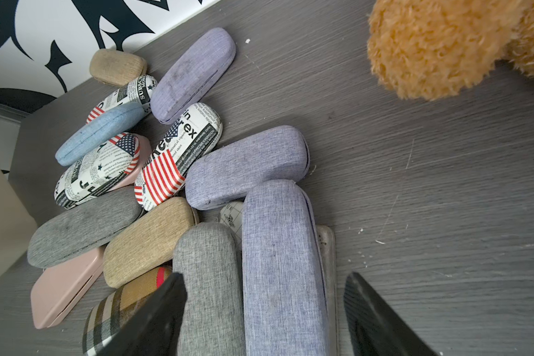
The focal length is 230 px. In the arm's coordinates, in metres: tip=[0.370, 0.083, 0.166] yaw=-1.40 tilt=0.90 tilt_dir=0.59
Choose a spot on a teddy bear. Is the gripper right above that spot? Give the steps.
Teddy bear: at (474, 3)
Going straight down, the gripper lands at: (337, 259)
Gap right in the image ≈ 0.090 m
Gap up in the image ≈ 0.098 m
Image right, in the arm's axes = (cos(yaw), sin(yaw)) = (cos(-1.40), sin(-1.40)) = (0.170, -0.985)
Image up, in the arm's axes = (-sin(yaw), cos(yaw)) = (0.985, 0.170)
Move = gap right × image right + gap up × image up = 0.090 × (0.170, -0.985) + 0.098 × (0.985, 0.170) = (0.112, -0.072) m
Goal = tip + move = (0.370, 0.083) + (0.112, -0.072) = (0.482, 0.011) m
Distance to move = √(0.112² + (-0.072)²) = 0.133 m
Lined up (within 0.02 m)? 0.133 ≥ 0.02, so no
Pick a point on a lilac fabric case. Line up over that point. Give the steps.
Lilac fabric case: at (193, 74)
Going straight down, the gripper lands at: (337, 259)
Gap right in the image ≈ -0.169 m
Gap up in the image ≈ 0.216 m
Image right, in the arm's axes = (cos(yaw), sin(yaw)) = (cos(-1.40), sin(-1.40)) = (0.170, -0.985)
Image up, in the arm's axes = (-sin(yaw), cos(yaw)) = (0.985, 0.170)
Move = gap right × image right + gap up × image up = -0.169 × (0.170, -0.985) + 0.216 × (0.985, 0.170) = (0.184, 0.203) m
Goal = tip + move = (0.370, 0.083) + (0.184, 0.203) = (0.554, 0.286) m
Distance to move = √(0.184² + 0.203²) = 0.274 m
Lined up already (within 0.02 m)? 0.274 ≥ 0.02, so no
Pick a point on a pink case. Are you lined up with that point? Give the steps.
Pink case: at (64, 281)
Going straight down, the gripper lands at: (337, 259)
Gap right in the image ≈ -0.394 m
Gap up in the image ≈ -0.043 m
Image right, in the arm's axes = (cos(yaw), sin(yaw)) = (cos(-1.40), sin(-1.40)) = (0.170, -0.985)
Image up, in the arm's axes = (-sin(yaw), cos(yaw)) = (0.985, 0.170)
Move = gap right × image right + gap up × image up = -0.394 × (0.170, -0.985) + (-0.043) × (0.985, 0.170) = (-0.109, 0.381) m
Goal = tip + move = (0.370, 0.083) + (-0.109, 0.381) = (0.261, 0.464) m
Distance to move = √((-0.109)² + 0.381²) = 0.396 m
Lined up (within 0.02 m)? 0.396 ≥ 0.02, so no
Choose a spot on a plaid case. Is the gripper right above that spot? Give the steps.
Plaid case: at (115, 310)
Going straight down, the gripper lands at: (337, 259)
Gap right in the image ≈ -0.262 m
Gap up in the image ≈ -0.061 m
Image right, in the arm's axes = (cos(yaw), sin(yaw)) = (cos(-1.40), sin(-1.40)) = (0.170, -0.985)
Image up, in the arm's axes = (-sin(yaw), cos(yaw)) = (0.985, 0.170)
Move = gap right × image right + gap up × image up = -0.262 × (0.170, -0.985) + (-0.061) × (0.985, 0.170) = (-0.105, 0.248) m
Goal = tip + move = (0.370, 0.083) + (-0.105, 0.248) = (0.265, 0.331) m
Distance to move = √((-0.105)² + 0.248²) = 0.269 m
Lined up (within 0.02 m)? 0.269 ≥ 0.02, so no
